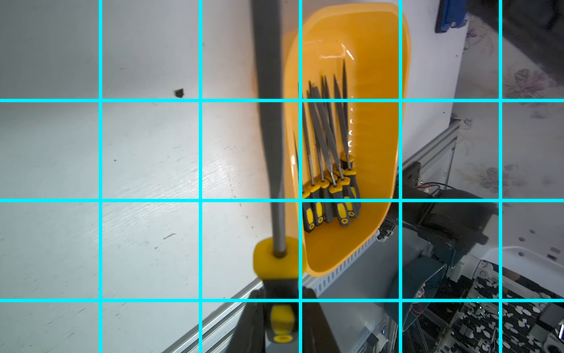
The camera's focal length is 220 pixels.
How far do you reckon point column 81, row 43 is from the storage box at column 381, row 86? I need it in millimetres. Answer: 260
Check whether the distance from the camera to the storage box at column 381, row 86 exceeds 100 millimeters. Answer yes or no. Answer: yes
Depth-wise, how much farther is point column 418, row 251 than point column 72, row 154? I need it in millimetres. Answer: 526
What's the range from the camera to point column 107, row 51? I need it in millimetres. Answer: 137
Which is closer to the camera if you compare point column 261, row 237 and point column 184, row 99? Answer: point column 184, row 99
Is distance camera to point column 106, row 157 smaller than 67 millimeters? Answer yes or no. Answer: no
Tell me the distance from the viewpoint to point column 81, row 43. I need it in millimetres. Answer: 130
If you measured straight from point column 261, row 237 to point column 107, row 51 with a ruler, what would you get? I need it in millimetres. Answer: 209
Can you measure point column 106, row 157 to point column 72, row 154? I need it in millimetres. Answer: 17
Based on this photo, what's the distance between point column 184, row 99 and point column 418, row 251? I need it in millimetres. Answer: 759
